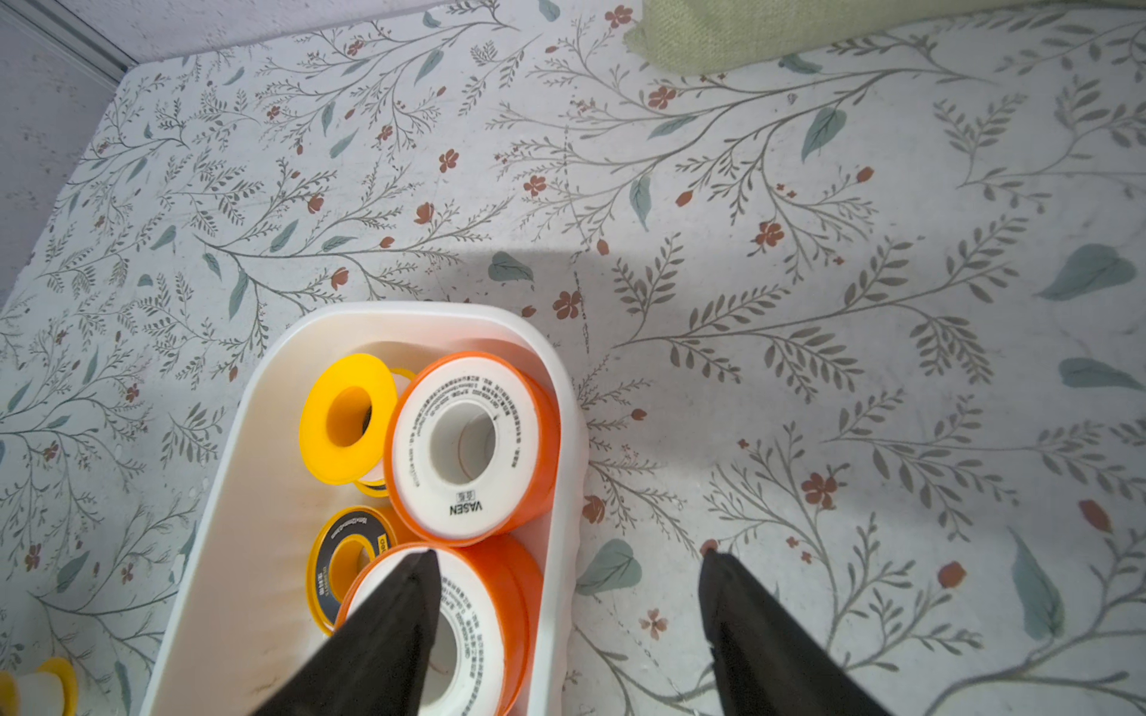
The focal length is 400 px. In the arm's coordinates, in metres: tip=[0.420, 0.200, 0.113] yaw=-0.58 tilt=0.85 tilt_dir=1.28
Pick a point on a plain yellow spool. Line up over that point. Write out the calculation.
Plain yellow spool: pixel (352, 394)
Where the gripper would land: (634, 542)
Gap right in the picture ≈ -0.133 m
Gap up in the picture ≈ 0.062 m
Picture right, in the arm's axes = (cos(yaw), sin(yaw)) = (cos(-0.58), sin(-0.58)) = (0.836, -0.548)
Picture up, in the arm's axes = (-sin(yaw), cos(yaw)) = (0.548, 0.836)
Move = gap right · picture right + gap up · picture up = -0.133 · (0.836, -0.548) + 0.062 · (0.548, 0.836) = (-0.077, 0.125) m
Target = tip + move = (0.420, 0.200) + (-0.077, 0.125) = (0.343, 0.325) m
Length of the move = √((-0.077)² + 0.125²) = 0.147 m
Already lined up (within 0.02 m)? 0.147 ≥ 0.02, so no
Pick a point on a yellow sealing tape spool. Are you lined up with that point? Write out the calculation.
Yellow sealing tape spool: pixel (360, 533)
Where the gripper would land: (634, 542)
Gap right in the picture ≈ -0.136 m
Gap up in the picture ≈ 0.001 m
Picture right, in the arm's axes = (cos(yaw), sin(yaw)) = (cos(-0.58), sin(-0.58)) = (0.836, -0.548)
Picture up, in the arm's axes = (-sin(yaw), cos(yaw)) = (0.548, 0.836)
Move = gap right · picture right + gap up · picture up = -0.136 · (0.836, -0.548) + 0.001 · (0.548, 0.836) = (-0.113, 0.075) m
Target = tip + move = (0.420, 0.200) + (-0.113, 0.075) = (0.307, 0.275) m
Length of the move = √((-0.113)² + 0.075²) = 0.136 m
Lined up (within 0.02 m)? 0.136 ≥ 0.02, so no
